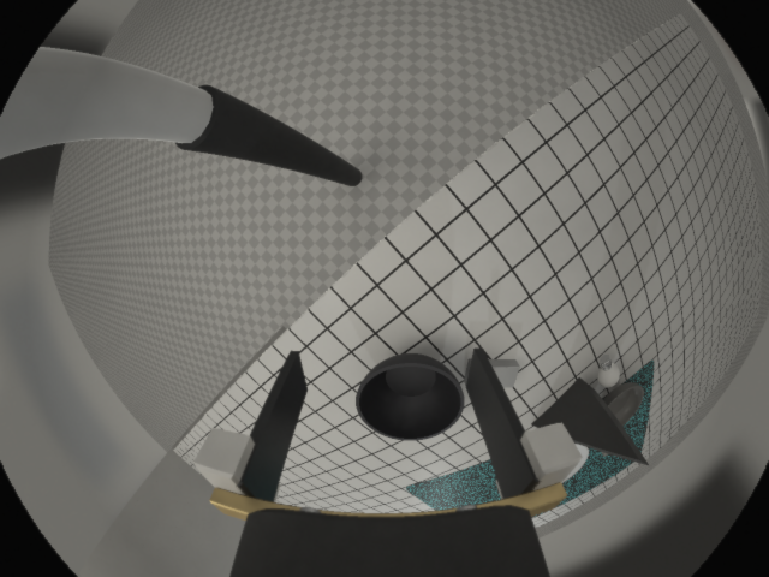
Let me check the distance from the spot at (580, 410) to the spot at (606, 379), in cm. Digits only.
6
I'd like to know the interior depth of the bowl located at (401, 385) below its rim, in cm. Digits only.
5
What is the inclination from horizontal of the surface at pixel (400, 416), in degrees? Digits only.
64
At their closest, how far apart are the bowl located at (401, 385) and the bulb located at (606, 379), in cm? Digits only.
21
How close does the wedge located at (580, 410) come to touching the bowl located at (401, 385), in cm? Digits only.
16
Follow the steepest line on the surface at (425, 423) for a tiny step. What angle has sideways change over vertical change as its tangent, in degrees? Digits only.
18
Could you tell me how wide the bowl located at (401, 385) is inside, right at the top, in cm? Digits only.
11
